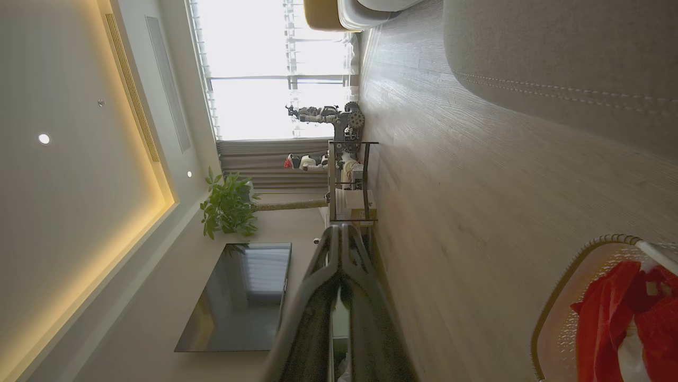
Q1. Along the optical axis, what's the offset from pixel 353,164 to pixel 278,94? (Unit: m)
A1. Roughly 0.56 metres.

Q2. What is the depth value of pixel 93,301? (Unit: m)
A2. Roughly 2.26 metres.

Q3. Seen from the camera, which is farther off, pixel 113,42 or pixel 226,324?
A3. Pixel 113,42.

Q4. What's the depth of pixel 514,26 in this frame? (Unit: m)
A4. Roughly 0.27 metres.

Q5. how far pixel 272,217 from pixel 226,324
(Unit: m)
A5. Roughly 1.56 metres.

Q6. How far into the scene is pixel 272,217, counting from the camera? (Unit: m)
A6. Roughly 3.63 metres.

